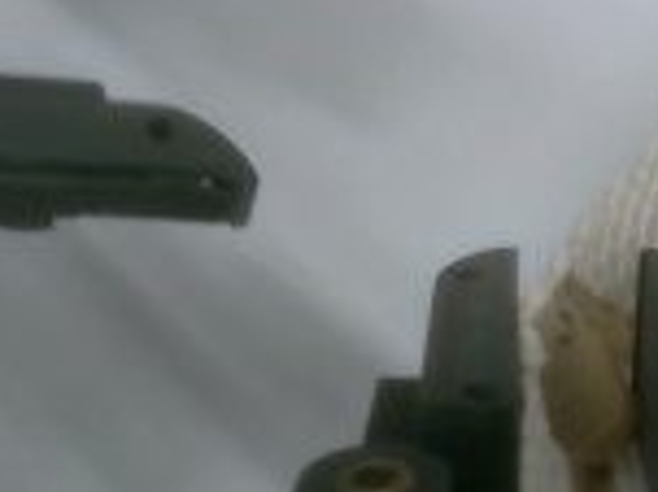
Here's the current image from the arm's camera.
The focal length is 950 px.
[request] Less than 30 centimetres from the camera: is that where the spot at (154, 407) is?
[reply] Yep
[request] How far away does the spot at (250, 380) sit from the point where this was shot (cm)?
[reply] 16.9 centimetres
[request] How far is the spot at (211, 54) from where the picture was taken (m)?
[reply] 0.181 metres
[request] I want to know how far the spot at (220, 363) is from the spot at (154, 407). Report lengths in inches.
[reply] 0.6 inches
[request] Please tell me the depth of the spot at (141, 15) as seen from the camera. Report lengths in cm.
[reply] 18.9 centimetres
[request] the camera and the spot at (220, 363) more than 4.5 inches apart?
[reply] Yep
